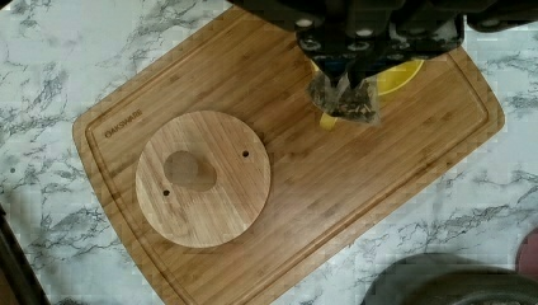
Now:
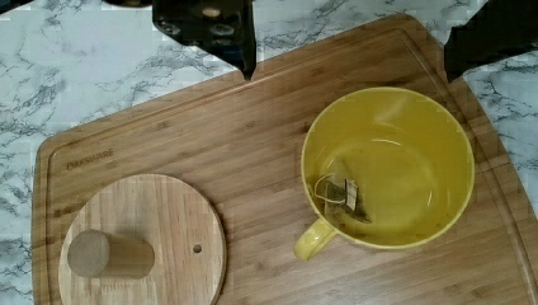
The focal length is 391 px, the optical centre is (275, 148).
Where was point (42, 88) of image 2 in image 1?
[46, 83]
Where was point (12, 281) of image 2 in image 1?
[91, 242]
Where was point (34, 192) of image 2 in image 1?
[84, 165]
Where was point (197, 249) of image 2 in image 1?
[245, 154]
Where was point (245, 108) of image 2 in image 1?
[237, 44]
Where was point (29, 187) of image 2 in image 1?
[73, 165]
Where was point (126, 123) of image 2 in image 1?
[142, 86]
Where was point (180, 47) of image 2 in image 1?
[159, 12]
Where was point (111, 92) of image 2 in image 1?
[112, 67]
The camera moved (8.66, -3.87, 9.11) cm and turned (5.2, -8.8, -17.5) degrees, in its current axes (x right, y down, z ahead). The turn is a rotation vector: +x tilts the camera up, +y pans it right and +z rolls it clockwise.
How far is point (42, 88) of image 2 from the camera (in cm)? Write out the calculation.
In image 1: (46, 83)
Lens distortion: small
Without the rotation = (46, 83) rotated by (-5.2, 8.8, 17.5) degrees = (144, 70)
Parallax in x = 144 - 42 = 102 px
Pixels from centre = 144 - 275 = -131 px
Depth = (focal length * move right - pixels from centre * move ahead) / parallax = (391 * 8.66 - (-131) * 9.11) / 102 = (3386.06 - (-1193.41)) / 102 = 4579.47 / 102 = 44.9 cm
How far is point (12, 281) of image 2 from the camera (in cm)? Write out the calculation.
In image 1: (91, 242)
Lens distortion: small
Without the rotation = (91, 242) rotated by (-5.2, 8.8, 17.5) degrees = (133, 224)
Parallax in x = 133 - 12 = 121 px
Pixels from centre = 133 - 275 = -142 px
Depth = (focal length * move right - pixels from centre * move ahead) / parallax = (391 * 8.66 - (-142) * 9.11) / 121 = (3386.06 - (-1293.62)) / 121 = 4679.68 / 121 = 38.7 cm
